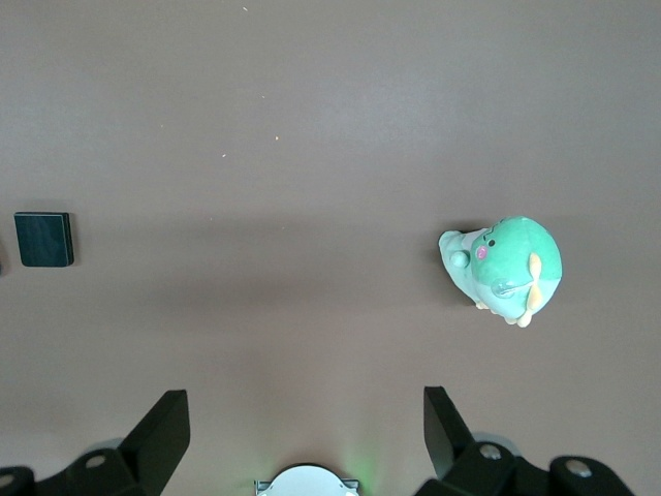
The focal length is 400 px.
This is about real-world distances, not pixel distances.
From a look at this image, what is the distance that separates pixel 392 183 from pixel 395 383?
0.34 m

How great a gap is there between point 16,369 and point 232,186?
48.8cm

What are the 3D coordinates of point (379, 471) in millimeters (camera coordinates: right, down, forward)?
(84, 403, 720)

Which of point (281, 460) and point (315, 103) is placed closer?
point (315, 103)

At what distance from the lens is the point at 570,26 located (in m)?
0.55

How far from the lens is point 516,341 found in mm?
663

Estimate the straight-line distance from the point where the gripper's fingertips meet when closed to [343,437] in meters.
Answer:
0.60

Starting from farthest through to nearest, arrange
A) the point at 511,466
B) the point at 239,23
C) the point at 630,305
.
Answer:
1. the point at 630,305
2. the point at 239,23
3. the point at 511,466

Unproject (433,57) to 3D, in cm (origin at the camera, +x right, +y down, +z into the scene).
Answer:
(14.1, -27.2, 56.1)

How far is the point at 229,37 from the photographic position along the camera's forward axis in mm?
553

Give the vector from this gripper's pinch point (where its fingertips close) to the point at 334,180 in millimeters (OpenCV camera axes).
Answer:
(12, -164, 436)

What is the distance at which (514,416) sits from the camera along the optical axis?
0.70 meters

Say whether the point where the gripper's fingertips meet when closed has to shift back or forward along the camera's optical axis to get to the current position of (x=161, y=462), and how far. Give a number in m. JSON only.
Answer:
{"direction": "back", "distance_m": 0.039}

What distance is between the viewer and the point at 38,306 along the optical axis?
25.22 inches

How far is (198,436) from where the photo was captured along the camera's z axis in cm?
69.9

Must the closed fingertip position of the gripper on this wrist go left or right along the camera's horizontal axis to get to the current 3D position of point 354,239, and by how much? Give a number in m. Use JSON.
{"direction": "right", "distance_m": 0.044}

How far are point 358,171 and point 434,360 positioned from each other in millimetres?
338

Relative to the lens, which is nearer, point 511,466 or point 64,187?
point 511,466

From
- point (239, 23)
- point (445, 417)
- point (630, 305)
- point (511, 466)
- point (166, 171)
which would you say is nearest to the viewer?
point (511, 466)

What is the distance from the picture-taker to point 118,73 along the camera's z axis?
1.846ft

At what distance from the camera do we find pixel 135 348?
66.0 centimetres

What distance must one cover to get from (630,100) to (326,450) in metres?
0.74

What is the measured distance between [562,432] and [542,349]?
17.0cm

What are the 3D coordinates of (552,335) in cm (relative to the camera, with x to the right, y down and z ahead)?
(36.5, 14.3, 66.1)

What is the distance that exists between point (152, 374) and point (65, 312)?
17.1 centimetres

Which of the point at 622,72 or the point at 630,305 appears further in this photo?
the point at 630,305

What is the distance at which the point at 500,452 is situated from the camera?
4.02 inches
